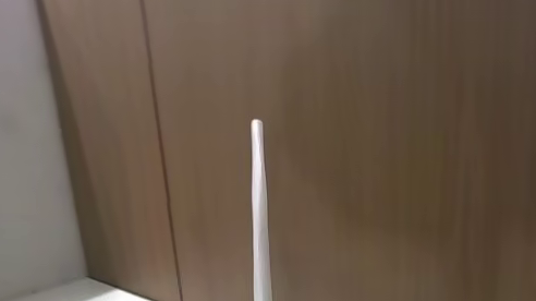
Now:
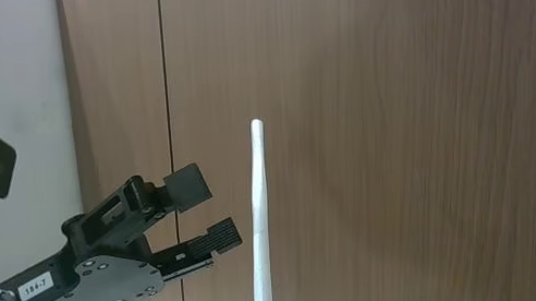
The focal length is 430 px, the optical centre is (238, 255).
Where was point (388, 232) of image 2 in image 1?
[370, 207]
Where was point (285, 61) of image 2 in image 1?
[268, 51]
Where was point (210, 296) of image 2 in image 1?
[206, 276]
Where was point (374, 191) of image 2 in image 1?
[355, 169]
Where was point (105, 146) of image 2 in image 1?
[93, 138]
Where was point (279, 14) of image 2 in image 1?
[260, 7]
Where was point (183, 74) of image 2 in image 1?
[169, 65]
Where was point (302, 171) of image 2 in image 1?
[288, 154]
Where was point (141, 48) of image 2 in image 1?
[125, 41]
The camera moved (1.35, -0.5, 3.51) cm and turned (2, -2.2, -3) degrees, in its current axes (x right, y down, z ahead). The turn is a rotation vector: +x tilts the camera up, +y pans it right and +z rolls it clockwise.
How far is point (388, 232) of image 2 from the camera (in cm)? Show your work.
Same point in image 1: (370, 207)
Lens distortion: small
Corrected for the turn = (370, 207) rotated by (-2, 2.2, 3) degrees = (390, 229)
Disparity in y = 229 - 232 = -3 px, too small to triangulate
Estimated depth: about 38.6 cm
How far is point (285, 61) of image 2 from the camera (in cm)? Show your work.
Same point in image 1: (268, 51)
Lens distortion: small
Corrected for the turn = (268, 51) rotated by (-2, 2.2, 3) degrees = (294, 71)
Disparity in y = 71 - 61 = 10 px
Pixels from centre = 71 - 255 = -184 px
Depth = (focal length * move down - pixels from centre * move ahead) / disparity = (430 * (-0.5) - (-184) * 3.51) / 10 = (-215 - (-645.84)) / 10 = 430.84 / 10 = 43.1 cm
